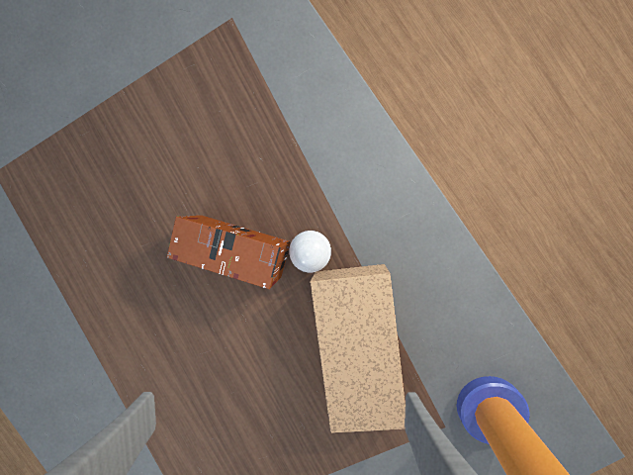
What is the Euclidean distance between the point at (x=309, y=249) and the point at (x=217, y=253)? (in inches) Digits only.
4.6

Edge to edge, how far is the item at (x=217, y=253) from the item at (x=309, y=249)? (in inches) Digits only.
0.2

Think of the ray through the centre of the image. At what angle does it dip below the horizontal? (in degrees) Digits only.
82

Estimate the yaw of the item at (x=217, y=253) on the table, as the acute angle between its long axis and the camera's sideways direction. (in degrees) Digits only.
16

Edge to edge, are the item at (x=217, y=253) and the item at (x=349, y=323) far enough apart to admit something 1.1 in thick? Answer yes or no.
yes

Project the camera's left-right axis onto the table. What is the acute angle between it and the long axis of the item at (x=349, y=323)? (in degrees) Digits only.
82

